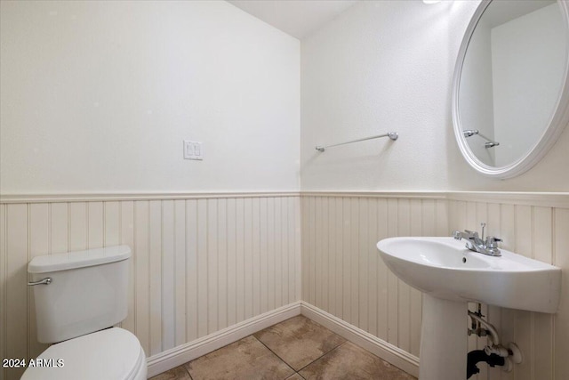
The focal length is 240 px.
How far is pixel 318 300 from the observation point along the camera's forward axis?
188 cm

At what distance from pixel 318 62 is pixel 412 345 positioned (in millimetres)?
2019

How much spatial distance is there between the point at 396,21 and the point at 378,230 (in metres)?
1.27

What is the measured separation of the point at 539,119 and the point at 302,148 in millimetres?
1396

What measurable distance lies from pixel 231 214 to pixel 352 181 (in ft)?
2.86

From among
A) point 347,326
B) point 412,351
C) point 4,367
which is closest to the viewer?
point 4,367

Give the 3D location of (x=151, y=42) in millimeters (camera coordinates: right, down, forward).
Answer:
(-763, -847, 1373)

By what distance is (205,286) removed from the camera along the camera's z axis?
1544 millimetres

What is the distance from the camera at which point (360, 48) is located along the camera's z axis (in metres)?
1.63

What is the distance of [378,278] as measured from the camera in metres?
1.50

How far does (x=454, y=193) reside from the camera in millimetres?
1180

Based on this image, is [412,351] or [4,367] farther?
[412,351]

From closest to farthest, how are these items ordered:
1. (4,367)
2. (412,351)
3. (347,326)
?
(4,367), (412,351), (347,326)

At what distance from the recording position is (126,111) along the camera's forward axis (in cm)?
130

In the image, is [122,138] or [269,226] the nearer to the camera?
[122,138]

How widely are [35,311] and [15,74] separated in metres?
1.06

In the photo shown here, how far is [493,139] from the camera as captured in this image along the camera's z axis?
1.07 metres

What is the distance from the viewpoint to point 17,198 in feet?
3.45

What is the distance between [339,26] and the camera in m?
1.76

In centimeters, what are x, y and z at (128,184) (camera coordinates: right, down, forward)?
(-85, -3, 131)

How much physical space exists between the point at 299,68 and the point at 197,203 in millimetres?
1425

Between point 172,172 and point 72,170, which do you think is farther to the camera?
point 172,172

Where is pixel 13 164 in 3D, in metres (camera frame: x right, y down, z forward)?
(-1.20, -0.11, 1.06)
